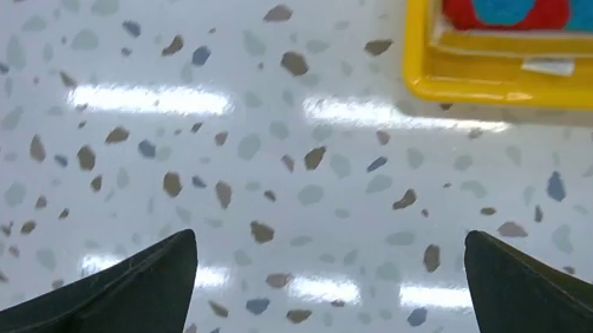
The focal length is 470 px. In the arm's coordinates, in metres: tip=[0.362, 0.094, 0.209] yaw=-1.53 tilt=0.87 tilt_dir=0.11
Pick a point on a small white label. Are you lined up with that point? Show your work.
Small white label: at (554, 66)
Going straight down, the gripper lands at: (353, 208)
Offset right in the picture ≈ 0.137 m
Offset up in the picture ≈ 0.099 m
Picture right, in the arm's axes = (cos(yaw), sin(yaw)) = (cos(-1.53), sin(-1.53)) = (0.041, -0.999)
Picture up, in the arm's axes = (-sin(yaw), cos(yaw)) = (0.999, 0.041)
Move = offset right × picture right + offset up × picture up = 0.137 × (0.041, -0.999) + 0.099 × (0.999, 0.041) = (0.105, -0.133) m
Target = tip + move = (0.362, 0.094) + (0.105, -0.133) = (0.467, -0.039) m
Length of the move = √(0.105² + (-0.133)²) = 0.169 m
Lined up (within 0.02 m)? 0.169 ≥ 0.02, so no
